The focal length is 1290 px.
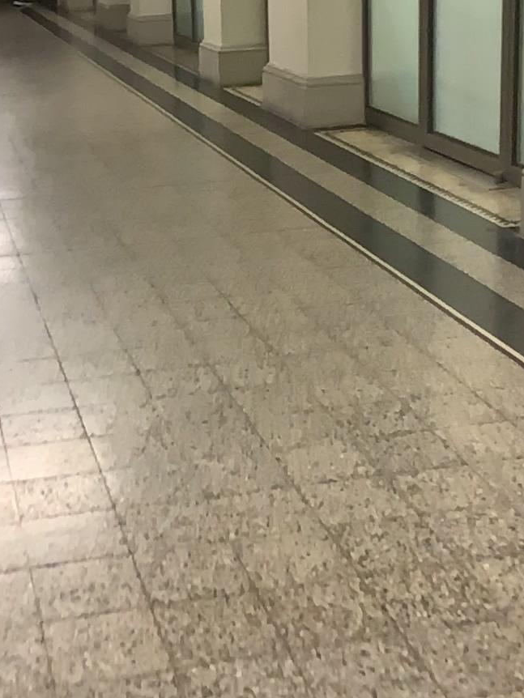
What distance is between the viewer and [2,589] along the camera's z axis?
2.46m

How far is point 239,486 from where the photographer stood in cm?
289

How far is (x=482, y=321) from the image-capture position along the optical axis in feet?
12.8

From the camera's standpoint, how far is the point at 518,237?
4.77 metres

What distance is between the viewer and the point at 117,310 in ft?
13.5

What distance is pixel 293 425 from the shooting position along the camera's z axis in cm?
321

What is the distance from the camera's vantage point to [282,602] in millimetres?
2424

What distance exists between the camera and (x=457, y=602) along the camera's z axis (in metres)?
2.41

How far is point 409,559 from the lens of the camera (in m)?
2.56
